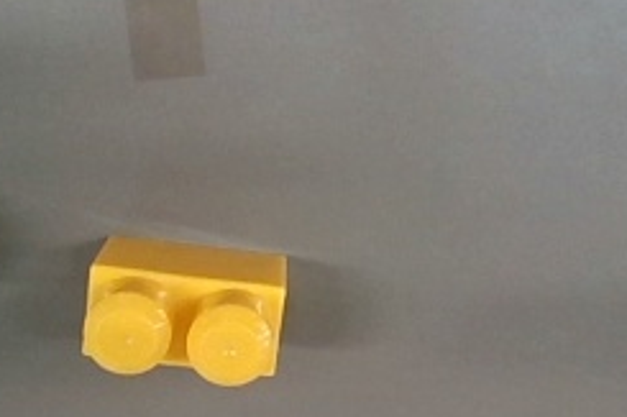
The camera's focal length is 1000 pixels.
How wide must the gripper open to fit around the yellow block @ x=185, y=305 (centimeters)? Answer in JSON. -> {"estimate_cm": 4.1}
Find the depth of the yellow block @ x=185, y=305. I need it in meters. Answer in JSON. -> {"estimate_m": 0.315}
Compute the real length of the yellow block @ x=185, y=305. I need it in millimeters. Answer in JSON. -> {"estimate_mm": 60}
